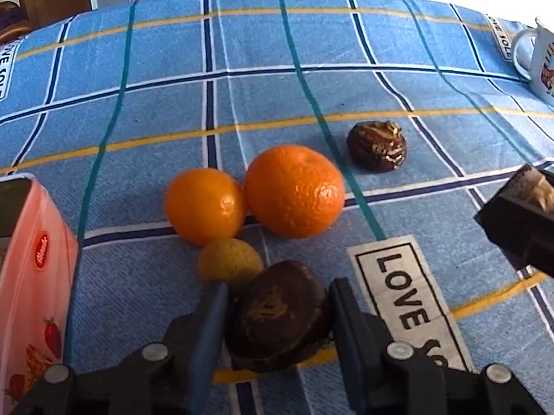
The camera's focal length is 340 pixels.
1. Give me the range from the camera to the dark wrinkled fruit at (x=282, y=319). Give it in centimetres. A rough figure will do.
It's 10 cm away.
2. Across, is the orange at (x=294, y=190) bigger than 2 cm? (yes/no)
yes
3. Depth estimate for the orange at (x=294, y=190), please. Give it in centimetres. A rough figure will do.
Depth: 14 cm.
